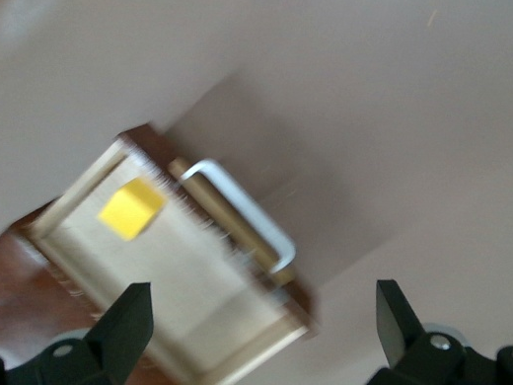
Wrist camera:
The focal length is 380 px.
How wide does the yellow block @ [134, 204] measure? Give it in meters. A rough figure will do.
0.07 meters
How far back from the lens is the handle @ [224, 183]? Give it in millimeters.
467 millimeters
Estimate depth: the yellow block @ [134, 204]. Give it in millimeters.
441 millimeters
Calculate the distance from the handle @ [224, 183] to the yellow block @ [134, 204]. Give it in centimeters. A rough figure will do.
11 centimeters
